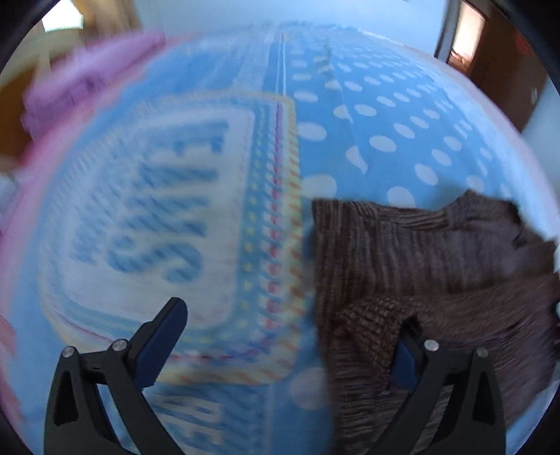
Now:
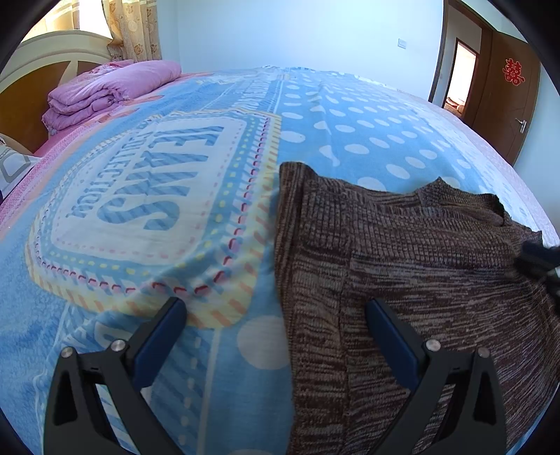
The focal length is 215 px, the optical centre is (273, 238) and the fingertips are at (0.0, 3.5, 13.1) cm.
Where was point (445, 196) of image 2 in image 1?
[471, 207]
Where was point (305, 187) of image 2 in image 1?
[343, 234]
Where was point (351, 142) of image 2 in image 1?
[375, 133]
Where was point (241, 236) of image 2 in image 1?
[279, 296]
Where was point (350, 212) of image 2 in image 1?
[386, 249]
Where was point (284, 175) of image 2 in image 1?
[319, 218]
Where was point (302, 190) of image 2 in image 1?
[341, 239]
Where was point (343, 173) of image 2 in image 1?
[373, 183]
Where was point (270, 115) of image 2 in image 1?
[280, 100]
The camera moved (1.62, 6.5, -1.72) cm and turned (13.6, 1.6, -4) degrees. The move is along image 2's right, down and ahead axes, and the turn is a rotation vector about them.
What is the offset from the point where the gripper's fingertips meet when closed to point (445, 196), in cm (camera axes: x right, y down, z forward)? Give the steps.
In image 1: (471, 207)
Lens distortion: too large to triangulate
Depth ≈ 16.6 cm
Right of the camera ≈ 17.9 cm
Down from the camera ≈ -4.3 cm
Offset = (right, down, depth) − fingertips = (17.9, -4.3, 16.6) − (0.0, 3.5, 13.1) = (17.9, -7.8, 3.5) cm
Is that point where the fingertips would close? no
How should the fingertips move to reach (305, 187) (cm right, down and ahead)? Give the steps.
In image 1: (343, 234)
Lens distortion: small
Corrected for the turn = (343, 234) rotated by (-13.6, -1.6, 4) degrees = (336, 290)
Parallax in y = 290 − 187 = 103 px
Pixels from centre = 290 − 238 = 52 px
Depth = (focal length × move down − pixels from centre × move ahead) ÷ parallax = (215 × 6.5 − 52 × (-1.72)) ÷ 103 = (1397.5 − (-89.44)) ÷ 103 = 1486.94 ÷ 103 = 14.4 cm
Right of the camera = (x − centre x) × depth ÷ focal length = (305 − 273) × 14.4 ÷ 215 = 2.1 cm
Down from the camera = (y − centre y) × depth ÷ focal length = (187 − 238) × 14.4 ÷ 215 = -3.4 cm
Offset = (right, down, depth) − fingertips = (2.1, -3.4, 14.4) − (0.0, 3.5, 13.1) = (2.1, -6.9, 1.3) cm
Is that point where the fingertips would close? no
